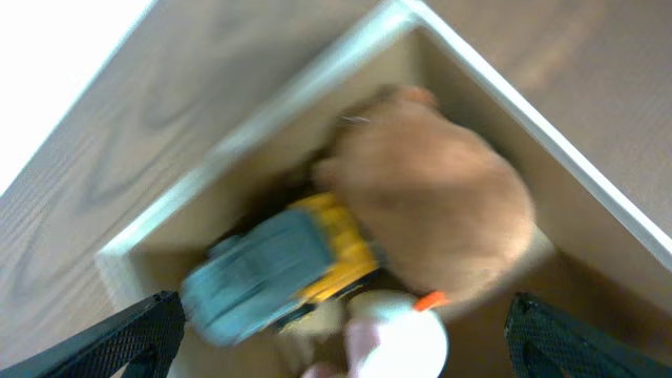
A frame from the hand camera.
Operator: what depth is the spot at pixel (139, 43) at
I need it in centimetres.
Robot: 33.8
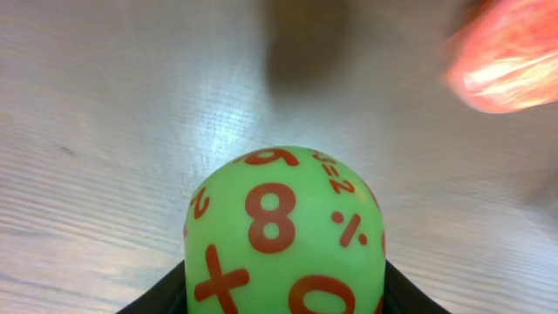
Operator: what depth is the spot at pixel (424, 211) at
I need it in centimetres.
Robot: 19.7
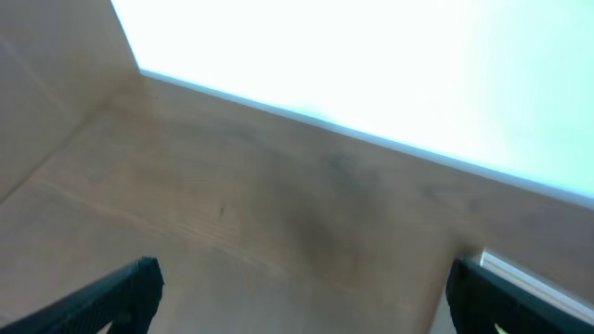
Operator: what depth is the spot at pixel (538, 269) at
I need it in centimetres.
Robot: 52.9
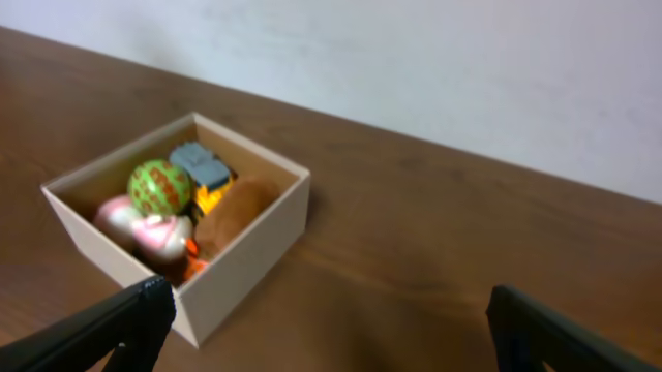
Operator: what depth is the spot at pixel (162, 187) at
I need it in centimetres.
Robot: 35.8
